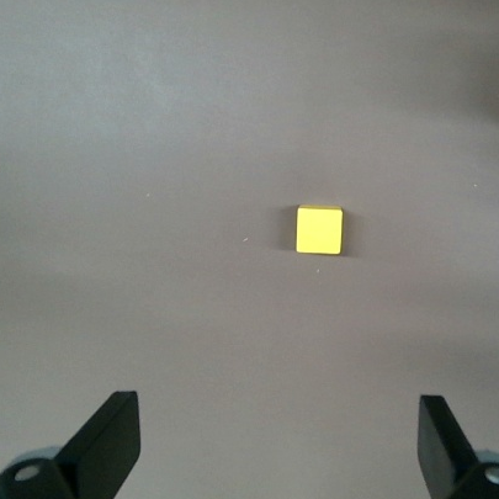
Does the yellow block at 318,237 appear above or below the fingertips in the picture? above
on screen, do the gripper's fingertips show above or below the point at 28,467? above
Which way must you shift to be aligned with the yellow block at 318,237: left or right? right
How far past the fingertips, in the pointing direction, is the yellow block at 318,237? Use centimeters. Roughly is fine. 38
